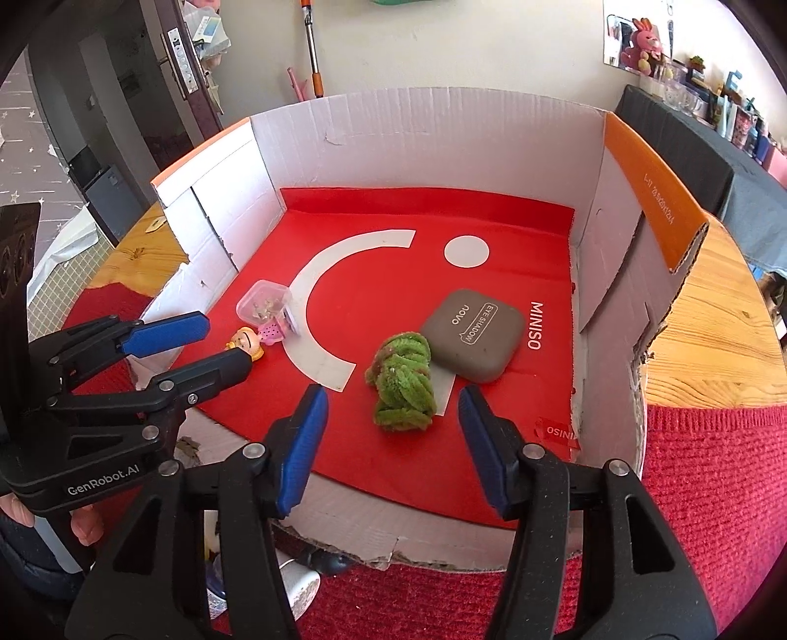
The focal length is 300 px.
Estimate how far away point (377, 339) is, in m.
0.18
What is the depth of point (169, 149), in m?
2.25
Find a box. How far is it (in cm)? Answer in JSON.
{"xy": [638, 230], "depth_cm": 9.8}
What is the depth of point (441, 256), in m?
0.21
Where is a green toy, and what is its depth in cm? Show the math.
Pixel: (397, 372)
Endpoints: (394, 335), (404, 430)
Size in the image = √((404 - 394)² + (430 - 335)²) = 96 px
Actual size ≈ 4.4 cm
Depth = focal length × actual size / size in the image = 300 × 4.4 / 96 = 13.8 cm
